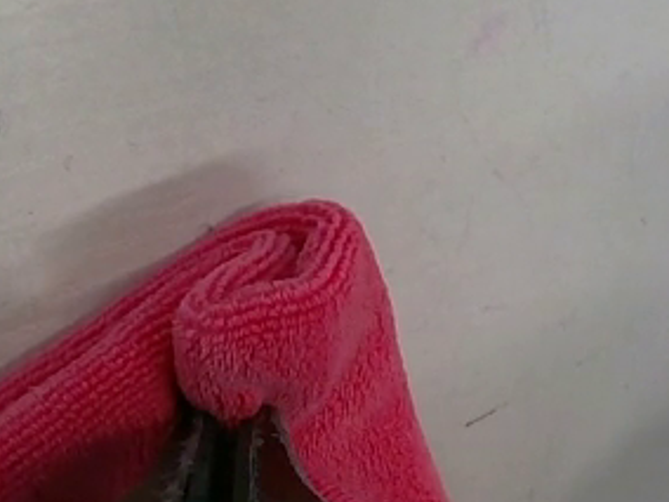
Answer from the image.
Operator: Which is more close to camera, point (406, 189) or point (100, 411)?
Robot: Point (100, 411).
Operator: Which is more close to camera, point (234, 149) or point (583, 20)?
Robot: Point (234, 149).
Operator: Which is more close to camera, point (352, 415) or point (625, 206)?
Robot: Point (352, 415).
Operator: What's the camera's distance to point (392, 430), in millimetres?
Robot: Approx. 162 millimeters.
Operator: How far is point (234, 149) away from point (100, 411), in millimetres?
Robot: Approx. 50 millimeters.
